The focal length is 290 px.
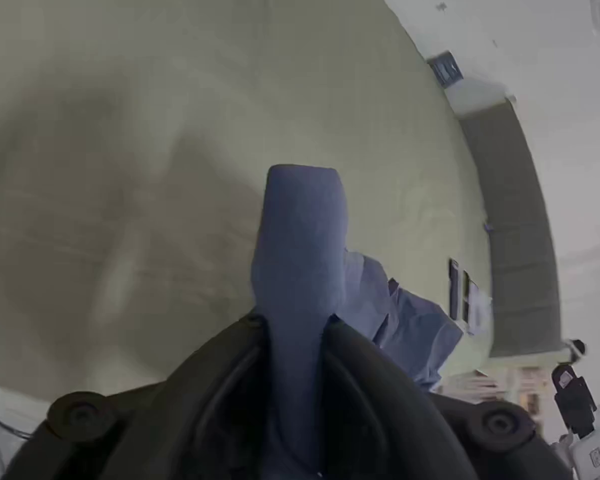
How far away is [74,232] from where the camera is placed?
120mm

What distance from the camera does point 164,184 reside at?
16.1 centimetres

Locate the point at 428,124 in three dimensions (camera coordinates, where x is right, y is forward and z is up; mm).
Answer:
(350, 674, 297)

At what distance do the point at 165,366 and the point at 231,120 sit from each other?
179 mm

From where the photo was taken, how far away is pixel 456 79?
1078 mm

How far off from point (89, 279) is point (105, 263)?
13 millimetres

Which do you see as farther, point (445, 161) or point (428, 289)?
point (445, 161)

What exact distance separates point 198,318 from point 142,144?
0.115m

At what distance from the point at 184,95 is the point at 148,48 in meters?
0.045

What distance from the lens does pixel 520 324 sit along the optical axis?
0.806m

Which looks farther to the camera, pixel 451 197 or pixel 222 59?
pixel 451 197

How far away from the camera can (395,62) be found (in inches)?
22.63

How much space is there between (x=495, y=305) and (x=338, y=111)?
38.17 inches

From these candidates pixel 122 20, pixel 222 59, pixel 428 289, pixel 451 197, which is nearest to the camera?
pixel 122 20

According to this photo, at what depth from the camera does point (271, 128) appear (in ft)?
0.765

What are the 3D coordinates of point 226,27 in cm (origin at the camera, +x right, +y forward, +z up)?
(-6.7, 19.9, 18.7)

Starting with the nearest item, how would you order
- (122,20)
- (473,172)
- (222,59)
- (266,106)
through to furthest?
1. (122,20)
2. (222,59)
3. (266,106)
4. (473,172)

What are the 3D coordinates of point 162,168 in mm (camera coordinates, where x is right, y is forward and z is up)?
(-86, 161, 42)

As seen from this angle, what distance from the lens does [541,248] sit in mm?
824

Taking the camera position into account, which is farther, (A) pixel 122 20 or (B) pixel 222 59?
(B) pixel 222 59

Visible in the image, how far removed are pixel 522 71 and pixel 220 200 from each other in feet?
5.051

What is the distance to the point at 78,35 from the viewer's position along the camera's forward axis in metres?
0.109

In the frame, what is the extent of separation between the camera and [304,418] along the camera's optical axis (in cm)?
8.8
